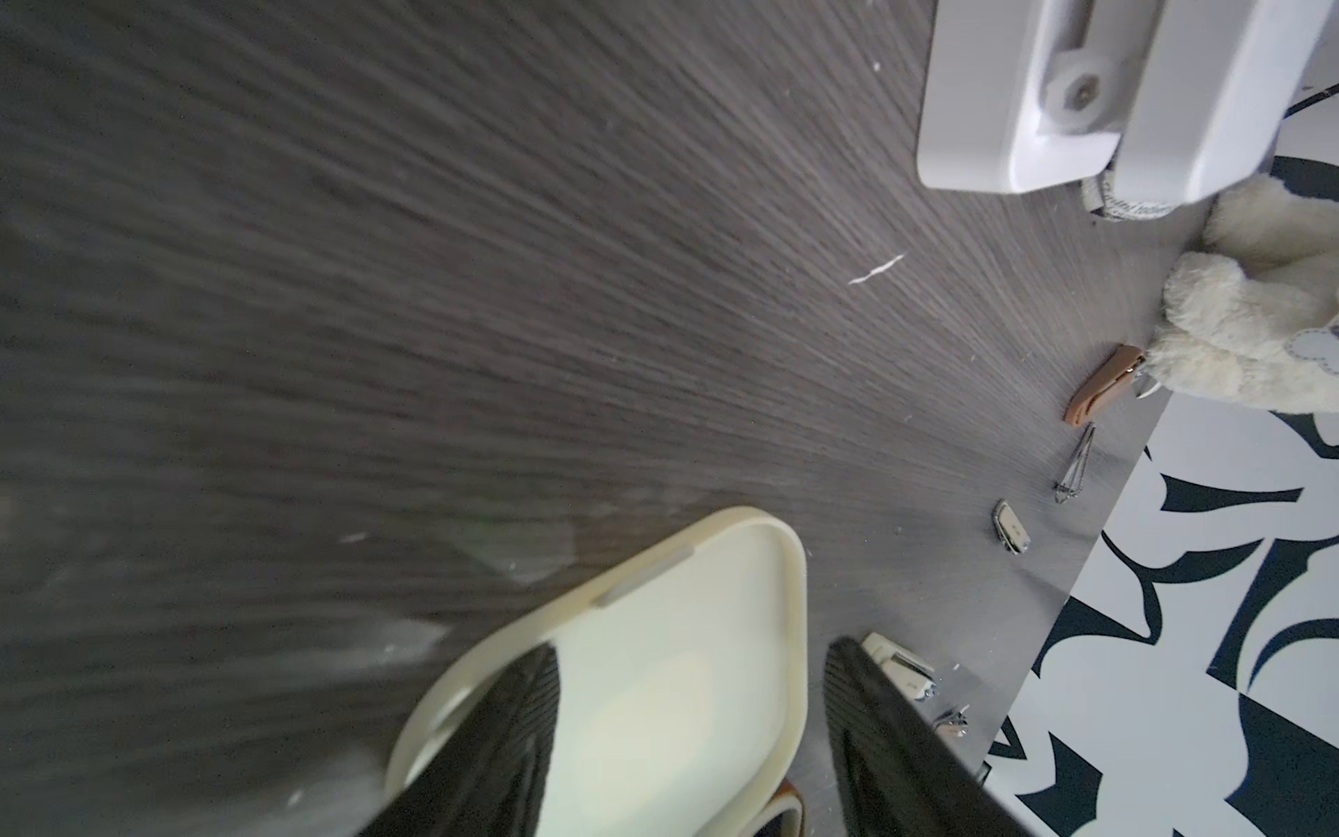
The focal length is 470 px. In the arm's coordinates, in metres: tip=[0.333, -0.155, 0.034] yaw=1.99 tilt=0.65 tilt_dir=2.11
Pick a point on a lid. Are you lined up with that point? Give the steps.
Lid: pixel (674, 652)
Where the gripper would land if it went straight down: (640, 618)
Error right in the picture ≈ 0.009 m
Error up in the picture ≈ -0.015 m
Picture right, in the arm's axes = (cos(yaw), sin(yaw)) = (cos(1.99), sin(1.99)) = (-0.407, 0.913)
Picture up, in the arm's axes = (-sin(yaw), cos(yaw)) = (-0.913, -0.407)
Move = error right × picture right + error up × picture up = 0.009 × (-0.407, 0.913) + (-0.015) × (-0.913, -0.407) = (0.010, 0.014) m
Goal = tip + move = (0.333, -0.155) + (0.010, 0.014) = (0.343, -0.141) m
Distance to move = √(0.010² + 0.014²) = 0.017 m
Lined up (within 0.02 m)? 0.017 < 0.02, so yes
